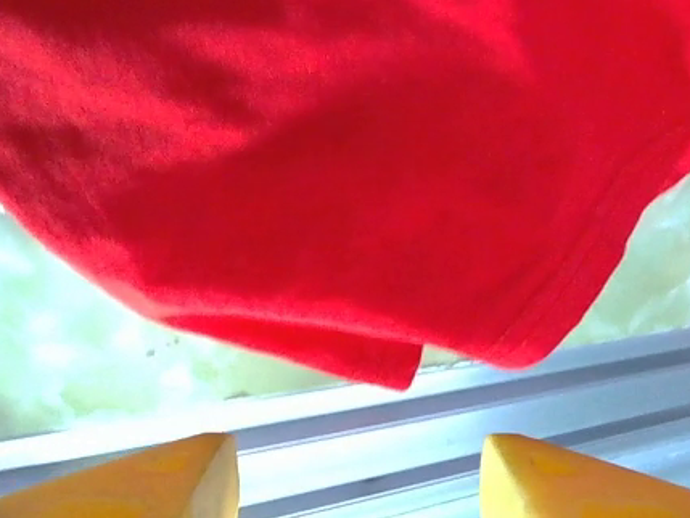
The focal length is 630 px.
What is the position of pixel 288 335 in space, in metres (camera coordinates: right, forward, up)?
(-0.014, 0.162, -0.019)

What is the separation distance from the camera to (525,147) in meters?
0.163

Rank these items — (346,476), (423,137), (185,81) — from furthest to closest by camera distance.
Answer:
1. (346,476)
2. (423,137)
3. (185,81)

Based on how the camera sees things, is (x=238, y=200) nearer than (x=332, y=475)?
Yes

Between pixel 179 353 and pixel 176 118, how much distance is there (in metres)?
0.060

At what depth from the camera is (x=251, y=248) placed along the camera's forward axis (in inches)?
5.70

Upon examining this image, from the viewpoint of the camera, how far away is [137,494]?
7.2 cm

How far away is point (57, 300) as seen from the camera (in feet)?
0.455

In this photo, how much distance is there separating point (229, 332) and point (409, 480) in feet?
0.311

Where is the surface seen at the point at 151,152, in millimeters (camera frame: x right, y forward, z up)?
(-40, 129, 22)

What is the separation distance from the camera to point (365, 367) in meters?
0.174

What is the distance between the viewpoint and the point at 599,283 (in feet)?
0.622

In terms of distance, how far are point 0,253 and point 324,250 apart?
0.069 meters

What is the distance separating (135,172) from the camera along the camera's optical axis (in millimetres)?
130

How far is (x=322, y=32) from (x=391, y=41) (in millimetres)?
17

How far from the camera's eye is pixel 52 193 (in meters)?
0.126

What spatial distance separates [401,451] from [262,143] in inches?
4.57

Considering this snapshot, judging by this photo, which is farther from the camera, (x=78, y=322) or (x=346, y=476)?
(x=346, y=476)

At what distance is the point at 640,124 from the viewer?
175 mm

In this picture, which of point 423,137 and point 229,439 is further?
point 423,137

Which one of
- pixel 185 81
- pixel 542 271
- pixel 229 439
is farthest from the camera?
pixel 542 271

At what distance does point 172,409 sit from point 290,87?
0.286ft

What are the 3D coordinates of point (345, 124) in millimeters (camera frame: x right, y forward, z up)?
(0, 142, 31)
